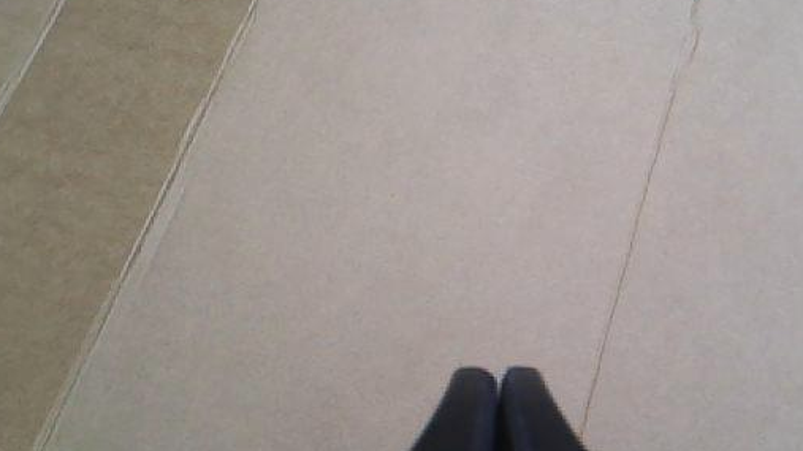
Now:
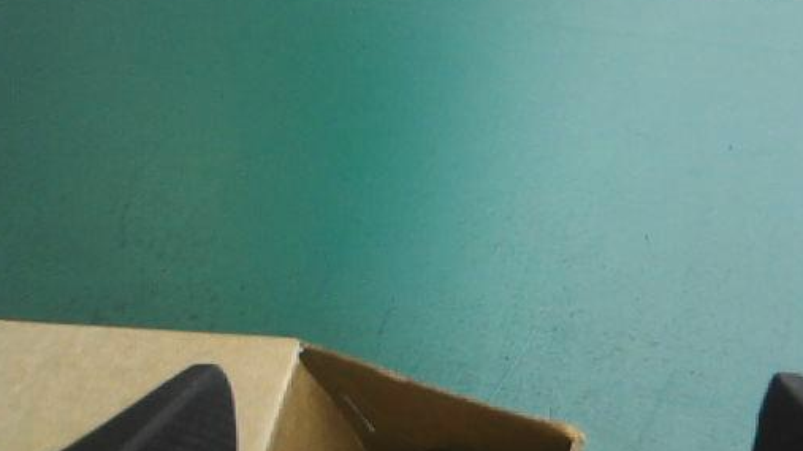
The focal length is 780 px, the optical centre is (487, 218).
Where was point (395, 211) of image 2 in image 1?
out of view
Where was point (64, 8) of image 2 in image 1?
out of view
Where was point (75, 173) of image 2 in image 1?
out of view
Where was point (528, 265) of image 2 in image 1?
out of view
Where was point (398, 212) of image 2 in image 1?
out of view
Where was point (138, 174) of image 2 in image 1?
out of view
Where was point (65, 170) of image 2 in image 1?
out of view
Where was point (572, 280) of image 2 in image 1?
out of view
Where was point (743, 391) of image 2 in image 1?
out of view
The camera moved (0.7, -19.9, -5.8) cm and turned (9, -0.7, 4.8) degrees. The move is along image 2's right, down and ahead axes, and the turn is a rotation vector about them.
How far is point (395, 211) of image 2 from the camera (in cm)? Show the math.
Same point in image 1: out of view, so can't triangulate
Depth by eye ≈ 51.4 cm
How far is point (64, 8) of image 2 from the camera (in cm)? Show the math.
Same point in image 1: out of view, so can't triangulate
Depth by eye ≈ 62.3 cm
